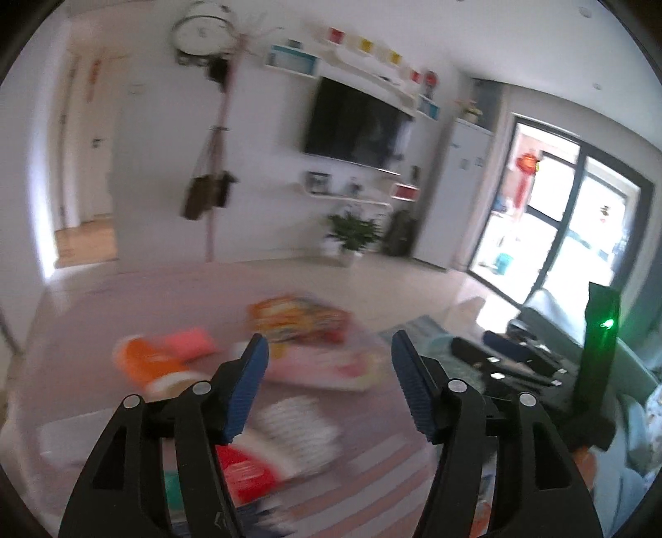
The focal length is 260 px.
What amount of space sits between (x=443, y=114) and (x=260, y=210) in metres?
2.240

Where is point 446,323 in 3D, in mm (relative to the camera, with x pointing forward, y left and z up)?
(1089, -543, -228)

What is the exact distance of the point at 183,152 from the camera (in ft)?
4.155

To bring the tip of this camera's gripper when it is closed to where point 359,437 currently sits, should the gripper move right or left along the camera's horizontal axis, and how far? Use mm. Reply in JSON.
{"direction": "right", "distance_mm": 32}

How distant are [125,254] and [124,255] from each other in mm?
11

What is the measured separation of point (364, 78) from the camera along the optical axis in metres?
1.576

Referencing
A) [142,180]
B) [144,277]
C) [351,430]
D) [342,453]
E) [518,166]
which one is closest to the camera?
[342,453]

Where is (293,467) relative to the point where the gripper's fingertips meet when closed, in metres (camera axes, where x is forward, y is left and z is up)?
(0.046, 0.032, -0.136)

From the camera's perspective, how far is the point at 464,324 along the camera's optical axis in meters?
1.120

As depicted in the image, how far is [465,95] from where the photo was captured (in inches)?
86.53

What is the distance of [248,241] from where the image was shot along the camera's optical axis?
1.873 m

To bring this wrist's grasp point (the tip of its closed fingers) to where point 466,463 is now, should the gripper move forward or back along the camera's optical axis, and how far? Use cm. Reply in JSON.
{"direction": "back", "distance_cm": 8.8}

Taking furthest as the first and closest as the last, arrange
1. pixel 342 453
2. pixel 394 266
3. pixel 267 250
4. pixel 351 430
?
pixel 394 266, pixel 267 250, pixel 351 430, pixel 342 453

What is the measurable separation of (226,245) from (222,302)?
61.77 inches

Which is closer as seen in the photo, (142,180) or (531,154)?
(142,180)

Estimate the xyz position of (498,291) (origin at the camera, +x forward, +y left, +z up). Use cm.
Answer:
(262.0, -206.3, -20.4)

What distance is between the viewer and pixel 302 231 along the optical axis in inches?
82.58

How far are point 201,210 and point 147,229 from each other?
0.504 metres

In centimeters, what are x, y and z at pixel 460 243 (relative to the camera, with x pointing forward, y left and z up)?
(273.7, -155.4, 37.3)

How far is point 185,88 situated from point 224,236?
1.113 m

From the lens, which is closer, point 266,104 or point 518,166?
point 266,104

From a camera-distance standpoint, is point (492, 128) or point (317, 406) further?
point (492, 128)

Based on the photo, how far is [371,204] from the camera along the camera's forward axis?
90.81 inches

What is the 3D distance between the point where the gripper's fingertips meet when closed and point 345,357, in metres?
0.152

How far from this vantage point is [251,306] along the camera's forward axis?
1.194 feet

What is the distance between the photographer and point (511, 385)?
0.118m

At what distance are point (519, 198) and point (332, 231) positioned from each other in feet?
10.796
